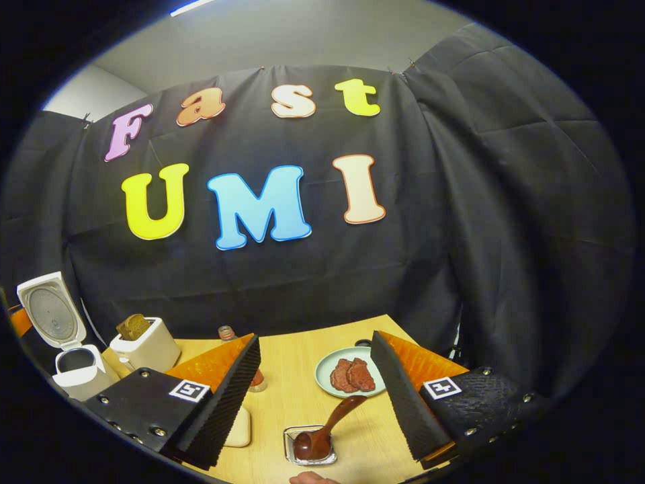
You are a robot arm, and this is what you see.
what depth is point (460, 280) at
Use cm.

About 73 cm.

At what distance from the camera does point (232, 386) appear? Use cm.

The depth is 8 cm.

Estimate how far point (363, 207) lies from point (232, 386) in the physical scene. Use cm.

roughly 78 cm

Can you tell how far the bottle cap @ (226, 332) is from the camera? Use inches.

Close to 15 in.

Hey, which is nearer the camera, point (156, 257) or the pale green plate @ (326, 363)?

I'd say the pale green plate @ (326, 363).

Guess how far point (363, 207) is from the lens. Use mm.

It's roughly 795 mm from the lens.

